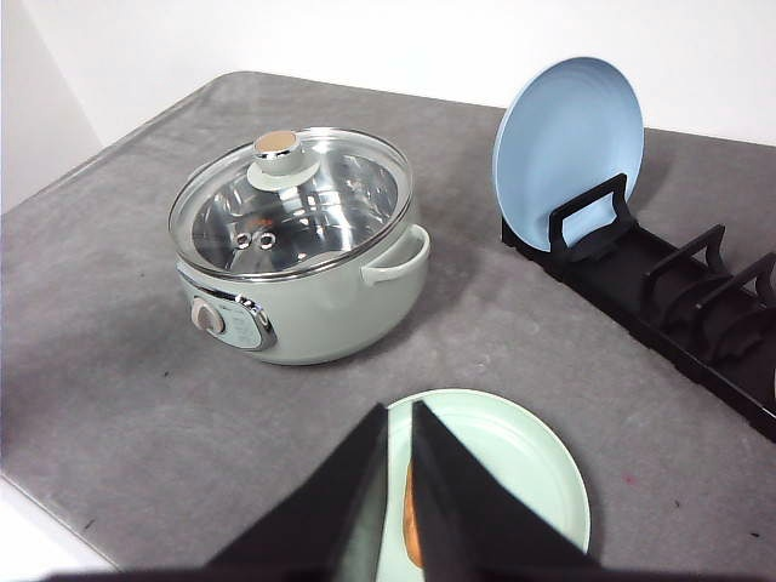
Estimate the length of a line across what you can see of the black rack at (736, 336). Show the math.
Real span ≈ 12.7 cm
Opposite edges: (633, 336), (715, 225)
Span in the image = sqrt((715 - 633)^2 + (336 - 225)^2) = 138 px
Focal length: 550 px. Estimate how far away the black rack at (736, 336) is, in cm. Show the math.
Distance = focal length * real span / span in the image = 550 * 12.7 / 138 = 50.6 cm
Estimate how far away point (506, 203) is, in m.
0.564
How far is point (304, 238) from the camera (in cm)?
55.6
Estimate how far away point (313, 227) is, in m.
0.565
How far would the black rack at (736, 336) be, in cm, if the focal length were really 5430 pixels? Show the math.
Distance = focal length * real span / span in the image = 5430 * 12.7 / 138 = 499.7 cm
